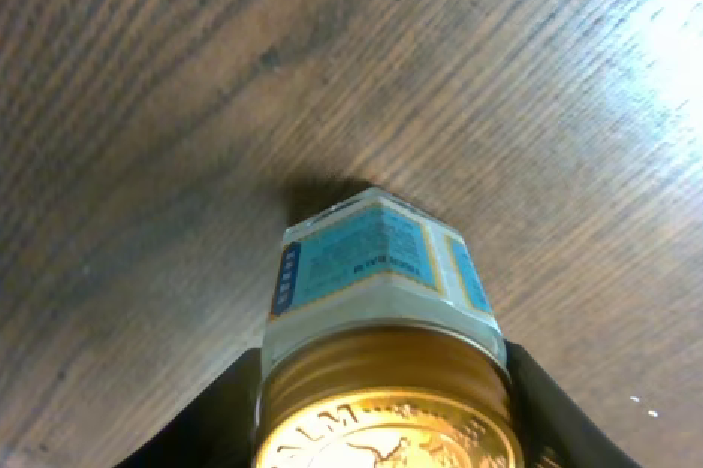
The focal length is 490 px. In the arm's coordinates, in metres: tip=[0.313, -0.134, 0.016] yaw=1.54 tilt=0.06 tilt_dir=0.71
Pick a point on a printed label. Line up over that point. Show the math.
Printed label: pixel (371, 244)
Where the gripper would land: (357, 292)
Error right in the picture ~ 0.002 m
Error up in the picture ~ 0.027 m
Picture right, in the arm's axes = (cos(yaw), sin(yaw)) = (cos(1.54), sin(1.54)) = (0.031, 1.000)
Picture up, in the arm's axes = (-sin(yaw), cos(yaw)) = (-1.000, 0.031)
Move = error right * picture right + error up * picture up = 0.002 * (0.031, 1.000) + 0.027 * (-1.000, 0.031) = (-0.027, 0.003) m
New position = tip + move = (0.313, -0.134) + (-0.027, 0.003) = (0.286, -0.131) m
Distance to move = sqrt((-0.027)**2 + 0.003**2) = 0.027 m
Lined up before moving (within 0.02 m)? 0.027 >= 0.02, so no
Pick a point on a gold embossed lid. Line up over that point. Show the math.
Gold embossed lid: pixel (388, 399)
Where the gripper would land: (357, 292)
Error right in the picture ~ 0.003 m
Error up in the picture ~ 0.020 m, ignoring height (the point only appears below the landing spot because of the viewpoint)
Picture right, in the arm's axes = (cos(yaw), sin(yaw)) = (cos(1.54), sin(1.54)) = (0.031, 1.000)
Picture up, in the arm's axes = (-sin(yaw), cos(yaw)) = (-1.000, 0.031)
Move = error right * picture right + error up * picture up = 0.003 * (0.031, 1.000) + 0.020 * (-1.000, 0.031) = (-0.020, 0.004) m
New position = tip + move = (0.313, -0.134) + (-0.020, 0.004) = (0.293, -0.130) m
Distance to move = sqrt((-0.020)**2 + 0.004**2) = 0.02040 m
Lined up before moving (within 0.02 m)? 0.02040 >= 0.02, so no
